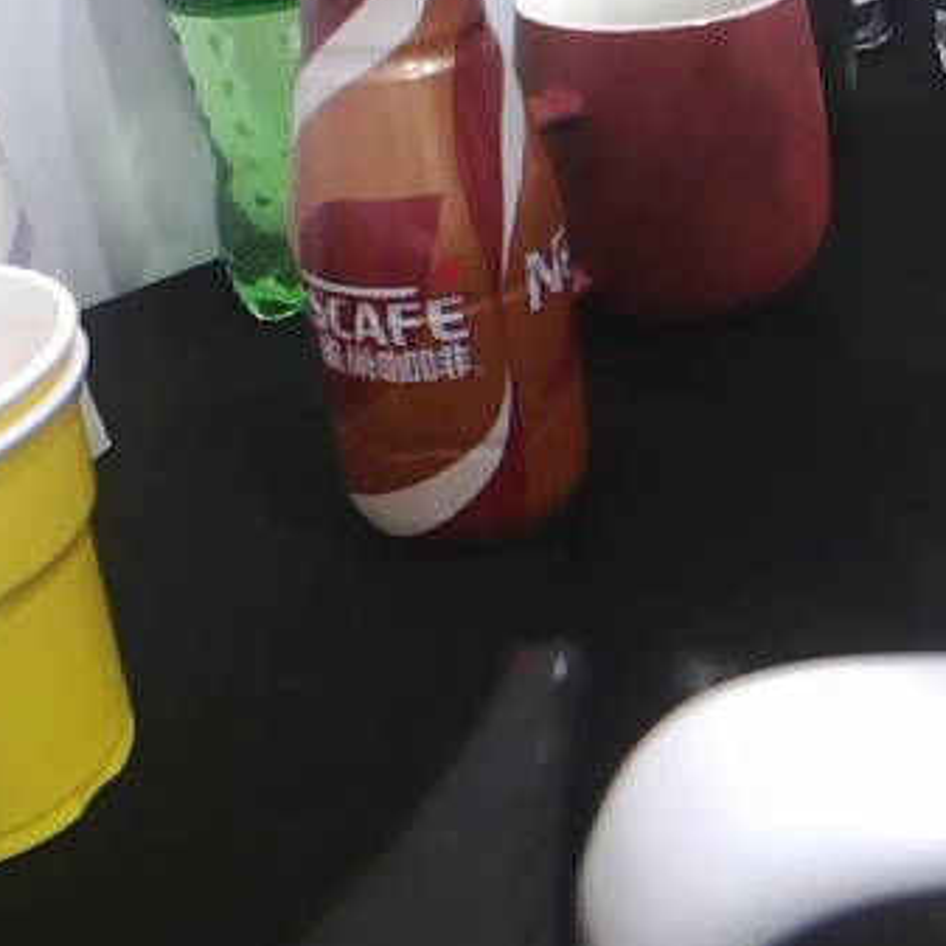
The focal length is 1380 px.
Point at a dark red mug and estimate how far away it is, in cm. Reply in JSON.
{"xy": [677, 122], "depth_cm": 34.7}
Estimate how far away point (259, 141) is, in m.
0.367
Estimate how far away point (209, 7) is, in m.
0.352
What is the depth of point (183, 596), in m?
0.288
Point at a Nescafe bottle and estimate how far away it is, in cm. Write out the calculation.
Position in the image: (428, 175)
Opposite edges: (295, 160), (525, 119)
Apparent span = sqrt((525 - 295)^2 + (160 - 119)^2) = 234 px
Actual span ≈ 4.5 cm
Distance from the camera = focal length * actual span / apparent span = 1380 * 4.5 / 234 = 26.5 cm
